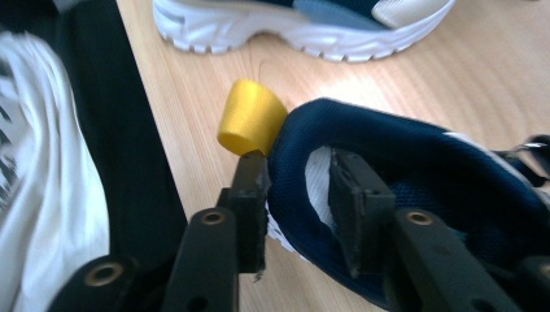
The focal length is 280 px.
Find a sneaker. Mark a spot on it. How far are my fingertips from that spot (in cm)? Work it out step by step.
Where the fingertips would meet: at (296, 172), depth ≈ 11.2 cm
Sneaker: at (352, 30), depth ≈ 19.0 cm
Ahead = object depth - fingertip depth = 19.0 - 11.2 = 7.8 cm
Right of the fingertips ≈ 4.4 cm
Down from the fingertips ≈ -9.1 cm
Distance = sqrt(ahead^2 + right^2 + down^2) = sqrt(7.8^2 + 4.4^2 + (-9.1)^2) = 12.8 cm
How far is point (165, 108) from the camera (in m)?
0.23
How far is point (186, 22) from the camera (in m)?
0.21
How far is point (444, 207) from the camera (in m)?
0.12
